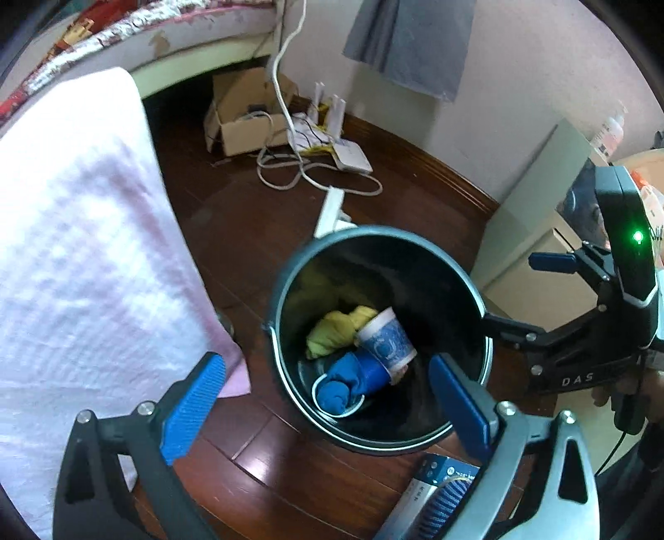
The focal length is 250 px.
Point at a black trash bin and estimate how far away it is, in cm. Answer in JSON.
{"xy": [377, 267], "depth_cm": 34.3}
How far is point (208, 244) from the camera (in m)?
0.529
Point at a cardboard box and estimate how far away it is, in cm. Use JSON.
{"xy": [245, 90], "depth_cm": 68.8}
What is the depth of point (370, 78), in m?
0.601
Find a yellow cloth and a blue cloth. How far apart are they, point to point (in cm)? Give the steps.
Yellow cloth: at (333, 332), depth ≈ 42.9 cm
Blue cloth: at (344, 385), depth ≈ 36.0 cm
Offset in the image plane ≈ 7.0 cm
Depth offset = 42.9 - 36.0 = 6.9 cm
Distance = √(offset in the image plane² + depth offset²) = √(7.0² + 6.9²) = 9.8 cm
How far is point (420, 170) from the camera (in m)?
0.736
